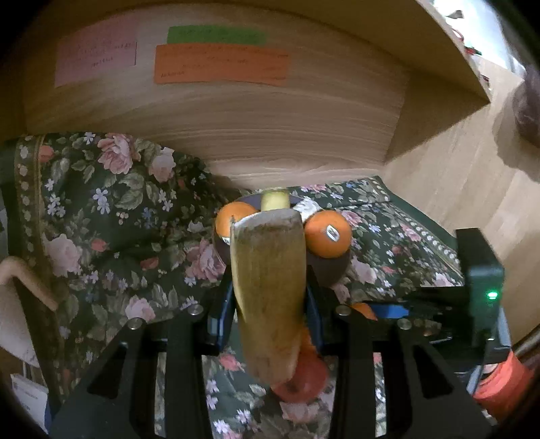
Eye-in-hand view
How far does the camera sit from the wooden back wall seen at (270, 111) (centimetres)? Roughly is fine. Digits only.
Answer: 31
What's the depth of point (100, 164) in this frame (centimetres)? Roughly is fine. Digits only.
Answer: 16
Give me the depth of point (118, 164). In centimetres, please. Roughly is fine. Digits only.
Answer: 18
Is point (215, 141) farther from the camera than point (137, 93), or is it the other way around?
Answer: point (215, 141)
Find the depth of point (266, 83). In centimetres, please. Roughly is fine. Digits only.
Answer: 28
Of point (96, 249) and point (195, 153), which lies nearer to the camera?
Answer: point (96, 249)
